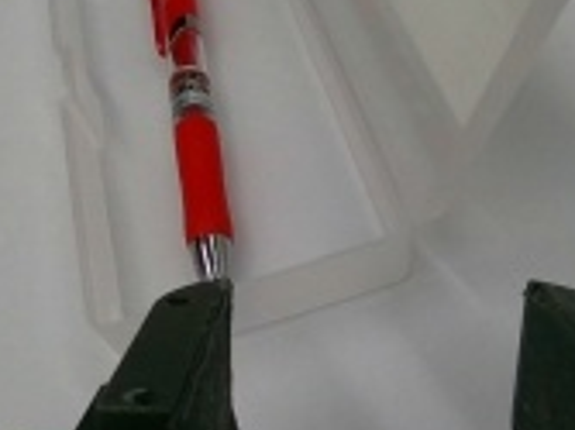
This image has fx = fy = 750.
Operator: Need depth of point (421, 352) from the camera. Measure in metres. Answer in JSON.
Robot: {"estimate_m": 0.161}
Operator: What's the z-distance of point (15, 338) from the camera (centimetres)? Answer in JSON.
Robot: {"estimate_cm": 18.2}
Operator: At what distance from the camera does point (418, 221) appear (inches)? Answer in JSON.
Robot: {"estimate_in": 7.0}
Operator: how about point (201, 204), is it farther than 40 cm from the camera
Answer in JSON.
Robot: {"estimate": false}
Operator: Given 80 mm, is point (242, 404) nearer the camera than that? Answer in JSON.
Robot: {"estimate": false}
